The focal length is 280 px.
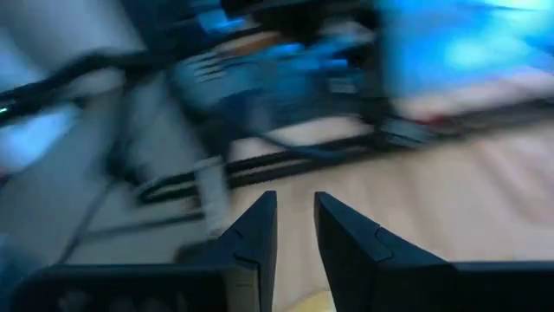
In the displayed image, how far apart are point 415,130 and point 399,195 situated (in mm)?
154

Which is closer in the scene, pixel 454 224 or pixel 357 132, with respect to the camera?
pixel 454 224

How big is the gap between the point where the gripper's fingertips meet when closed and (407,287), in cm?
6.1

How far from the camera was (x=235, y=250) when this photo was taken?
0.062 m

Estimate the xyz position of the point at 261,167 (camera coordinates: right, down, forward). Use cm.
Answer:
(-3.0, 2.5, 64.2)

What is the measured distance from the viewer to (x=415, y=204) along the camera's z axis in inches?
18.65

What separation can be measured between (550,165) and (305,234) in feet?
1.358

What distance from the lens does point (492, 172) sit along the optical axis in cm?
46.7

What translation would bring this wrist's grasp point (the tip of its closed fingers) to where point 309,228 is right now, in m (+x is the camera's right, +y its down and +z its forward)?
(0.052, 0.112, 0.403)

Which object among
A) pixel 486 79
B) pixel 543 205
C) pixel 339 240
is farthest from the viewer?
pixel 486 79

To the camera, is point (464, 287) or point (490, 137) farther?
point (490, 137)

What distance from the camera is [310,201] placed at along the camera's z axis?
55.0 cm

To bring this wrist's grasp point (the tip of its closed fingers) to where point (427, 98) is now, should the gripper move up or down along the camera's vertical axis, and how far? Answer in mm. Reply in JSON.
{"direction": "up", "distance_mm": 148}

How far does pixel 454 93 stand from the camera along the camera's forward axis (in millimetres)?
609

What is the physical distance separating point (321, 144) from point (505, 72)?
16.74 inches

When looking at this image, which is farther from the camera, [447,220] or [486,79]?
[486,79]

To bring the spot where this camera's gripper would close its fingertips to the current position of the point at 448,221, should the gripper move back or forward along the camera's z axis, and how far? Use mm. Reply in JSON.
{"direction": "forward", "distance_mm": 329}

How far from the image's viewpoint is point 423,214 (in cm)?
45.7

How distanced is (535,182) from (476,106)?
193 millimetres

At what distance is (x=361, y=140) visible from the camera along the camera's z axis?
23.28 inches

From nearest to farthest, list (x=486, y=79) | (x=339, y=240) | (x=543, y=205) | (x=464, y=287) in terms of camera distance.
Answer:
(x=464, y=287), (x=339, y=240), (x=543, y=205), (x=486, y=79)

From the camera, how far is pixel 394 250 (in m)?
0.065

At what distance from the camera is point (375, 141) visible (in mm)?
578

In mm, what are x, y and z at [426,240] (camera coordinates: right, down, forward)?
(233, 129, 431)

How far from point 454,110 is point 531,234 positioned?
276mm

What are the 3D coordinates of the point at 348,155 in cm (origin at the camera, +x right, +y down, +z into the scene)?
(15.2, -0.2, 58.5)

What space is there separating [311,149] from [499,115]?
1.204ft
